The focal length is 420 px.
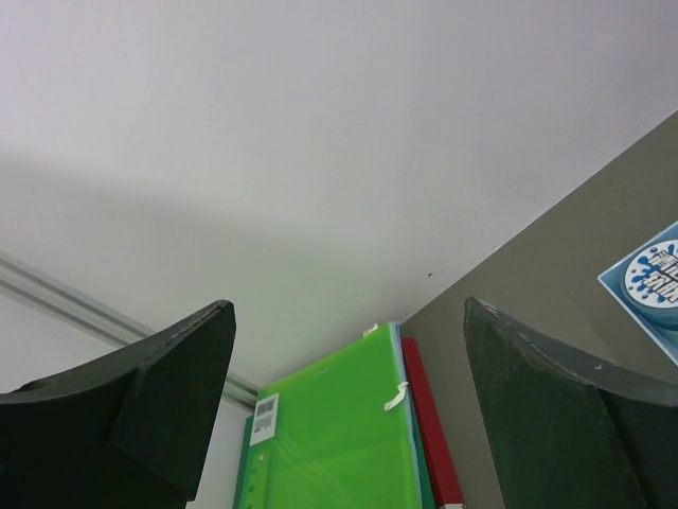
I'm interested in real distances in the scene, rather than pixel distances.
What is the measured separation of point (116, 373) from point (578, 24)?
0.510m

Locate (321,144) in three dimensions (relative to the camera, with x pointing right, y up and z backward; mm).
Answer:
(-26, 124, -466)

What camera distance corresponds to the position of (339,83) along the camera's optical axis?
1.416 feet

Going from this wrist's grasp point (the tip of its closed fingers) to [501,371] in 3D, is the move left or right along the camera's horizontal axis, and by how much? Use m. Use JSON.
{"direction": "right", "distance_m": 0.041}

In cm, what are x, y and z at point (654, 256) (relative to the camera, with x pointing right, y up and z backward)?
(23.9, -0.1, -31.5)

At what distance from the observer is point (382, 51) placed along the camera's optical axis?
418 mm

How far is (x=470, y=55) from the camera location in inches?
16.77

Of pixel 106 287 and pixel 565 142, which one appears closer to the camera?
pixel 565 142

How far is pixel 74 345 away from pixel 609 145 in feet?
2.304

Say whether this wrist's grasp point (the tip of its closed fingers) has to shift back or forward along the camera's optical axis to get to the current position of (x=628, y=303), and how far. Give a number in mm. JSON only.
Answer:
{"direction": "forward", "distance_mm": 166}

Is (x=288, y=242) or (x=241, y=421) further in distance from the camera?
(x=241, y=421)

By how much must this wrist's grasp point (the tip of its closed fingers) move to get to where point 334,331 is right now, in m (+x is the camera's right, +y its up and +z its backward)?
(-0.016, -0.095, -0.475)

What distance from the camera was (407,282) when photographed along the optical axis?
0.582m

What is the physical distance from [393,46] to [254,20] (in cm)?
13.8

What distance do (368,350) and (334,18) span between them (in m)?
0.393

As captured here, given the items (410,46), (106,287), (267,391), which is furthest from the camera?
(267,391)

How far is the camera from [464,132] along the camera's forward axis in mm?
470

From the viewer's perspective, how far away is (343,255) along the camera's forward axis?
1.803ft

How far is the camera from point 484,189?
51.1 centimetres

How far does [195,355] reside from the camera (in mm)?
112

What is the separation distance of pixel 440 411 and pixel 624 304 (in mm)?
238

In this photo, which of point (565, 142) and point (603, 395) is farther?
point (565, 142)

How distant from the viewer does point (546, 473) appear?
0.085 meters

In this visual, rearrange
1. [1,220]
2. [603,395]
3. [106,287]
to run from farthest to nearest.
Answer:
[106,287]
[1,220]
[603,395]

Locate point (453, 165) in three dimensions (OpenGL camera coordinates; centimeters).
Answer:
(13.0, 10.6, -49.2)

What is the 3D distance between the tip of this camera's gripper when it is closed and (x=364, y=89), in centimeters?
34.8

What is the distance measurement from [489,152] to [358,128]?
0.159 m
